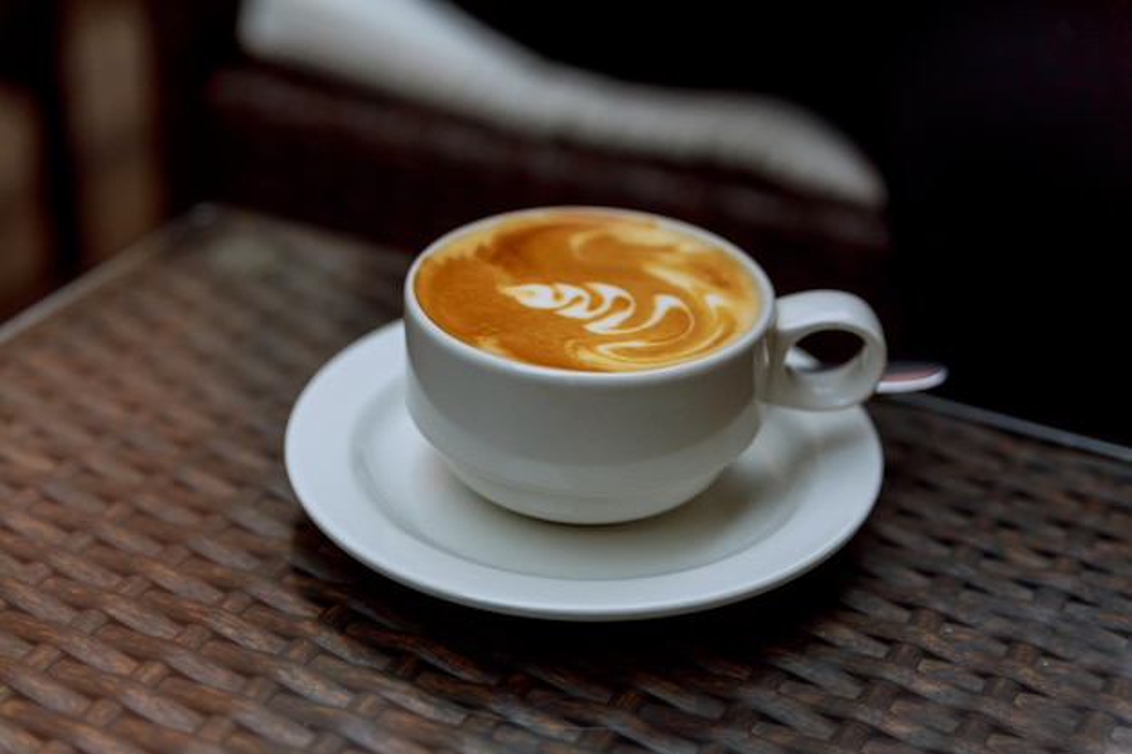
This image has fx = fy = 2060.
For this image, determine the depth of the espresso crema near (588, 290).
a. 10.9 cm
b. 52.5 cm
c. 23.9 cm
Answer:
b.
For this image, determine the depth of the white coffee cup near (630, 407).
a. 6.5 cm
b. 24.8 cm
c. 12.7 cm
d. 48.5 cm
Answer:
d.
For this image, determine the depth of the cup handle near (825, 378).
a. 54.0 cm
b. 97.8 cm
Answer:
a.
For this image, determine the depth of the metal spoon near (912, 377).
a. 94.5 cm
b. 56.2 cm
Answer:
b.
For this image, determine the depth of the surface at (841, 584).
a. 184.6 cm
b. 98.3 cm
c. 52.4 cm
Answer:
c.
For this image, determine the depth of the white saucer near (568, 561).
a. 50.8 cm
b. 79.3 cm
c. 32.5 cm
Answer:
a.
